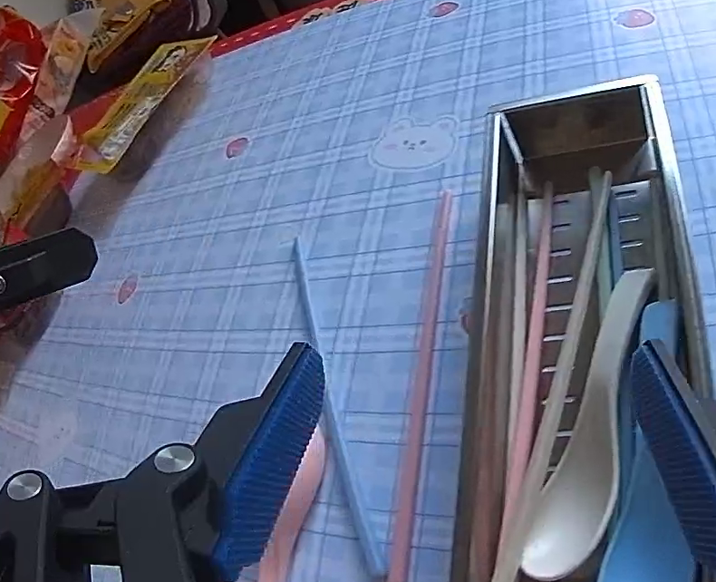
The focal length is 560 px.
The spot at (73, 370) sits deeper in the scene than the spot at (394, 221), by 100 millimetres.
The camera sees the metal tray at (658, 107) at a depth of 237 millimetres.
The segment joining the metal tray at (658, 107) and the spot at (44, 340) has a length of 553 millimetres.
From the camera's viewpoint, the farther of the spot at (44, 340) and the spot at (676, 468) is the spot at (44, 340).
The distance of the spot at (676, 468) from the spot at (505, 380) is about 152 millimetres.
Between the spot at (275, 205) and the spot at (129, 225), the object deeper in the scene is the spot at (129, 225).
In the real scene, the spot at (394, 221) and the spot at (129, 225) are separated by 305 millimetres, point to point.
